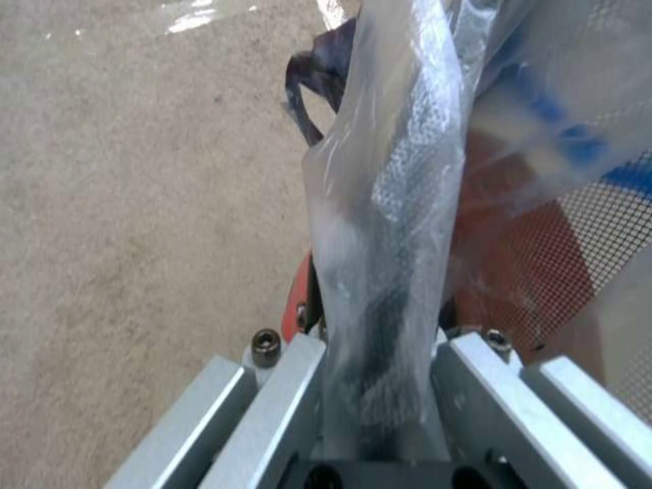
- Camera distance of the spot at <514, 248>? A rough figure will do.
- 20 centimetres
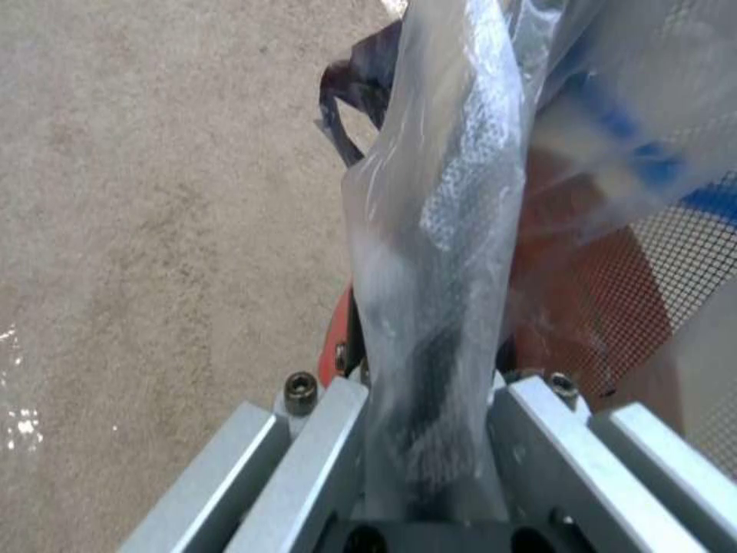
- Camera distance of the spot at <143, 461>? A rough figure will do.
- 38 centimetres
